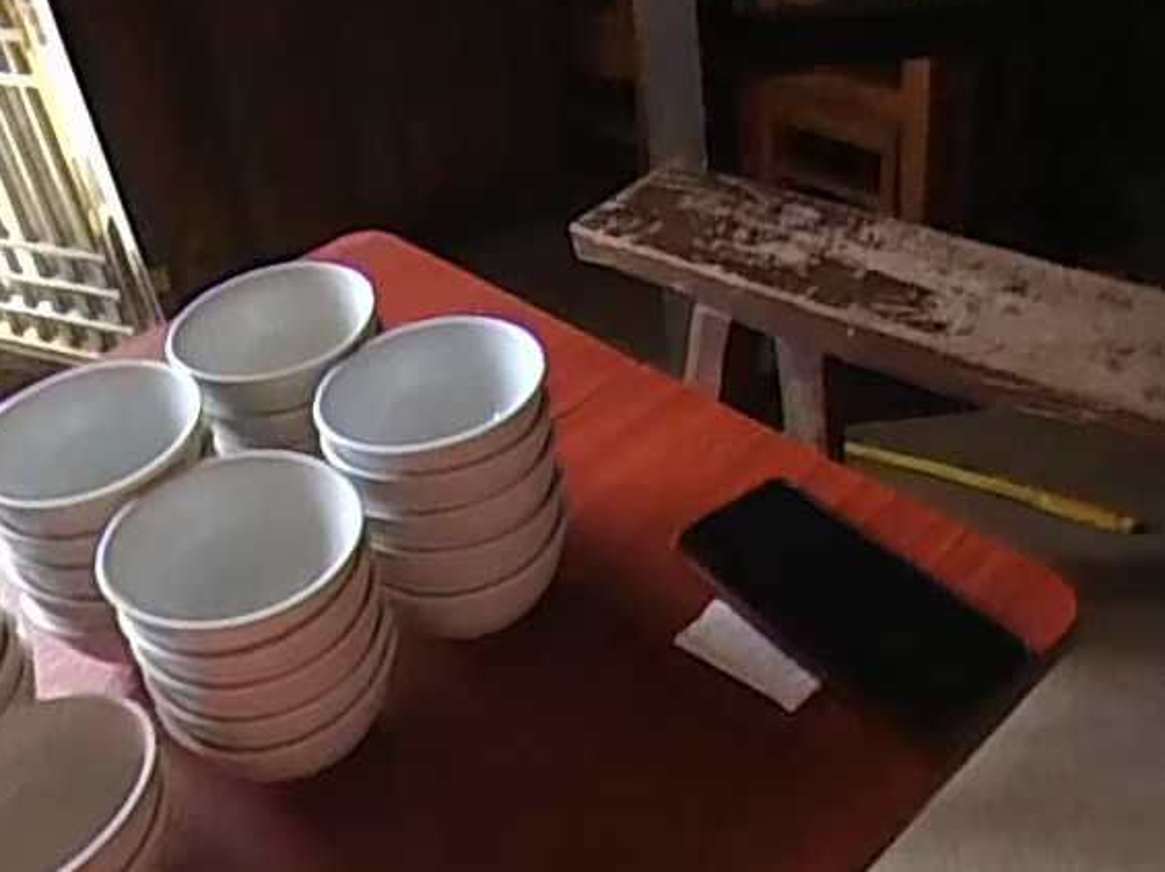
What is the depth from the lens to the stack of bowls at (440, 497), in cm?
56.1
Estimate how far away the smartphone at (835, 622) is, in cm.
57.3
